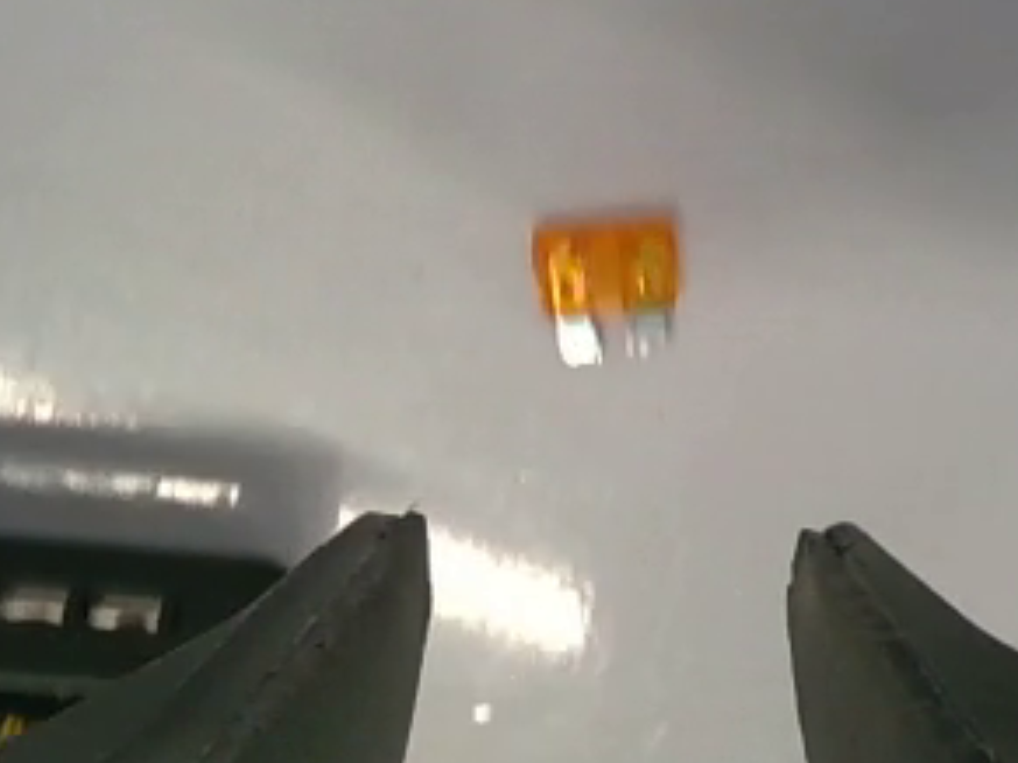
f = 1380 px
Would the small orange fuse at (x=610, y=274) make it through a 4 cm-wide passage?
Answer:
yes
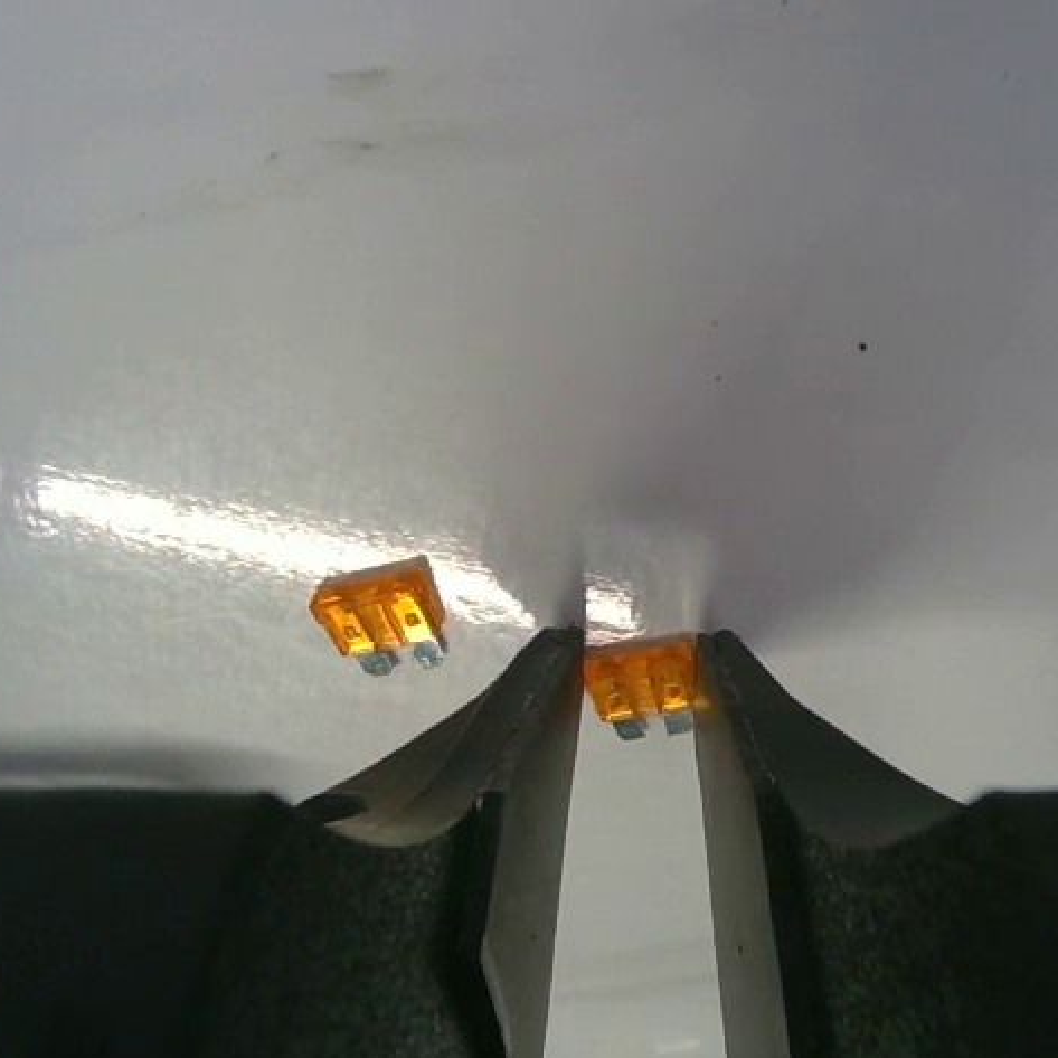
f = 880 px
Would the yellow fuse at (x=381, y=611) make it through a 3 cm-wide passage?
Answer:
yes
